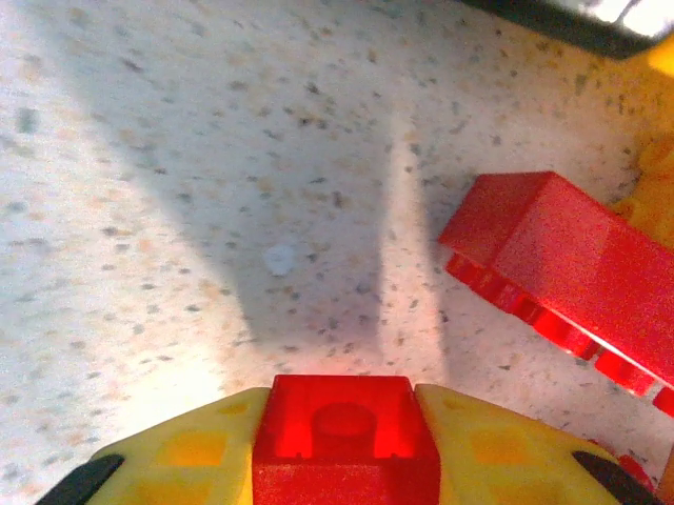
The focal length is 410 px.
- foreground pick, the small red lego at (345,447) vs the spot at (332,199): The small red lego at (345,447)
